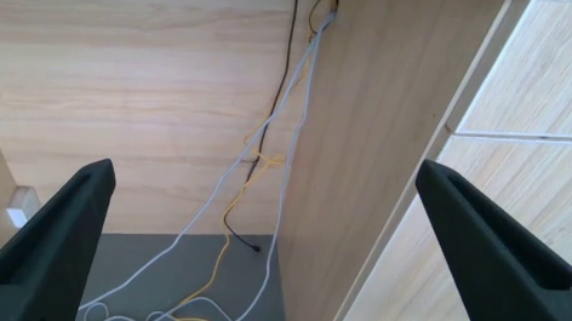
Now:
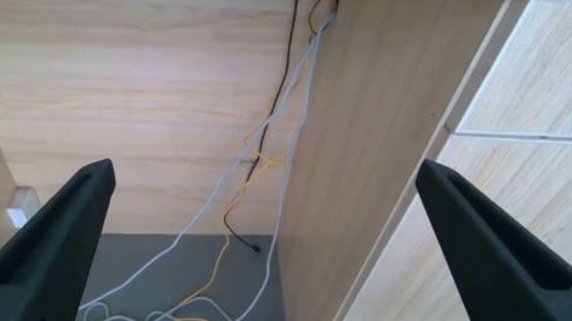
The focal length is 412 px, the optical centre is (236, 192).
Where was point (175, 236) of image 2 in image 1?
[175, 236]
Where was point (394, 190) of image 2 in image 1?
[394, 191]
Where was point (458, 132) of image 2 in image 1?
[458, 133]
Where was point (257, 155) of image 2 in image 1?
[257, 155]
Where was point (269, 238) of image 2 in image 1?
[269, 238]
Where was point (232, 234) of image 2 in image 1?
[232, 234]
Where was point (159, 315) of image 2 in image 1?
[159, 315]
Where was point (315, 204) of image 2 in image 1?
[315, 204]
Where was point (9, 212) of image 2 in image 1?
[9, 212]
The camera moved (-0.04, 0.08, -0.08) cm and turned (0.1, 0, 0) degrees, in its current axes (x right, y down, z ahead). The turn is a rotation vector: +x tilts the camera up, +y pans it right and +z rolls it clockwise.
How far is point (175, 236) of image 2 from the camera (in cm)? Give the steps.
In image 1: (175, 236)
Lens distortion: small
Without the rotation = (175, 236) rotated by (-0.1, 0, 0) degrees = (175, 237)
Parallax in y = 237 - 236 = 1 px, too small to triangulate
Depth ≈ 119.7 cm
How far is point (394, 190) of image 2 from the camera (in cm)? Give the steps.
In image 1: (394, 191)
Lens distortion: small
Without the rotation = (394, 191) rotated by (-0.1, 0, 0) degrees = (394, 192)
Parallax in y = 192 - 190 = 2 px, too small to triangulate
Depth ≈ 48.5 cm
